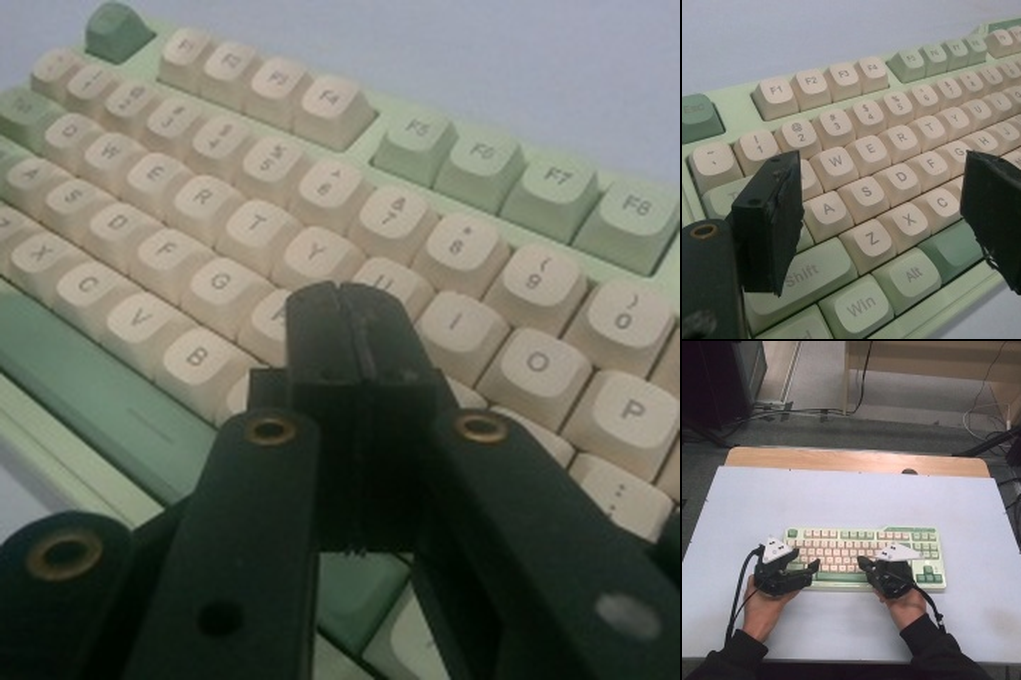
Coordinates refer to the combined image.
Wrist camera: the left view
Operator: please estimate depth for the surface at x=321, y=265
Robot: About 146 millimetres.
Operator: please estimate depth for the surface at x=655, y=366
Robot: About 130 millimetres.
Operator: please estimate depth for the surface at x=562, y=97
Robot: About 231 millimetres.
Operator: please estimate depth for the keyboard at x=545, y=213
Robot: About 149 millimetres.
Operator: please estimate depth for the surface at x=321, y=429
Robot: About 81 millimetres.
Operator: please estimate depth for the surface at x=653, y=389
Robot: About 123 millimetres.
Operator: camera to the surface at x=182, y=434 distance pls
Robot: About 124 millimetres.
